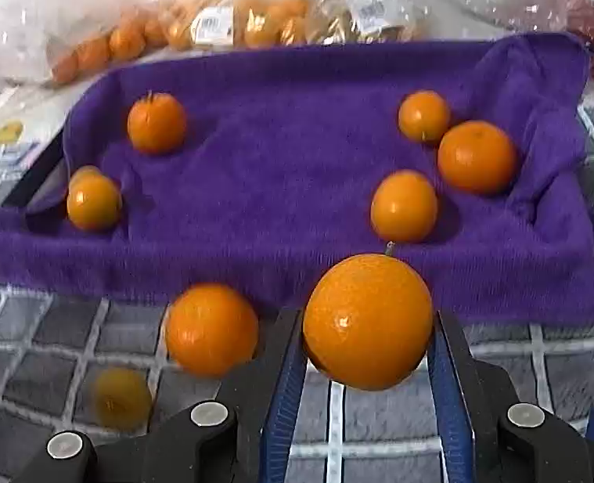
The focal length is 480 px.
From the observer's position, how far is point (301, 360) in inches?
4.29

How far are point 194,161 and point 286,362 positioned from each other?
0.776 feet

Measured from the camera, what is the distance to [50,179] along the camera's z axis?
310mm

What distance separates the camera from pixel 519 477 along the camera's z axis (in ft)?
0.215

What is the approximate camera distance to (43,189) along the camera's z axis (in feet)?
0.995

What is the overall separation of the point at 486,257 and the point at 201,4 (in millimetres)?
407

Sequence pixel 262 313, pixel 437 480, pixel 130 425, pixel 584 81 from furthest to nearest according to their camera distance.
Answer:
pixel 584 81 > pixel 262 313 > pixel 130 425 > pixel 437 480

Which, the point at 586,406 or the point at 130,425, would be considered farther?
the point at 130,425

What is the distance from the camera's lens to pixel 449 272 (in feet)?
0.607

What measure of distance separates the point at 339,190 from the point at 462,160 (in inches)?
2.79

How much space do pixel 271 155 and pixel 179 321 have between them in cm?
14.2

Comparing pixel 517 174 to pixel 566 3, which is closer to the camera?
pixel 517 174

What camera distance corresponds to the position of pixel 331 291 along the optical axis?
0.110m

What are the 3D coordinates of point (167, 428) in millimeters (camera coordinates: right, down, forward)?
(-23, 32, 77)

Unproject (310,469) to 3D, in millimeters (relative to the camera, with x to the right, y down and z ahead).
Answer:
(3, 86, 168)

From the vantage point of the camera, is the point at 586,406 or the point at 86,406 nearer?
the point at 586,406

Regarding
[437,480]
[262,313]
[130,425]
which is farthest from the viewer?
[262,313]

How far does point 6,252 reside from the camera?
0.244 metres

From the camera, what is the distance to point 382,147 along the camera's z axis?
287 millimetres

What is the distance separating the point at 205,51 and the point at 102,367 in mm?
347

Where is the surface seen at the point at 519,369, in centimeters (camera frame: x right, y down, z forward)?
(8.8, 5.4, 17.6)

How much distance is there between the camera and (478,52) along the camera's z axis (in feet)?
0.996

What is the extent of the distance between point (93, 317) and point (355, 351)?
0.597 feet
